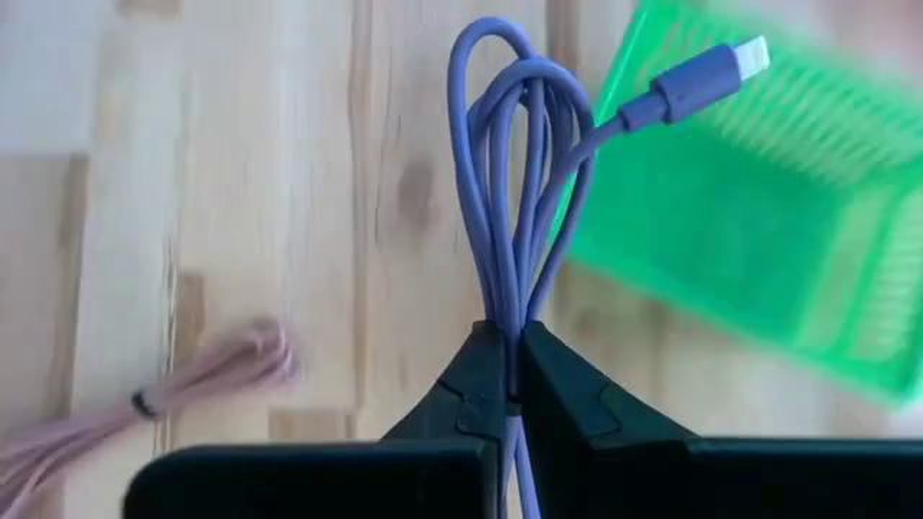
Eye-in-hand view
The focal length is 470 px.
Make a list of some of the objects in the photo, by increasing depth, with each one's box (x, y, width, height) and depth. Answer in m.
1. pink cable bundle: [0, 323, 297, 196], 0.195 m
2. green plastic basket: [570, 0, 353, 398], 0.231 m

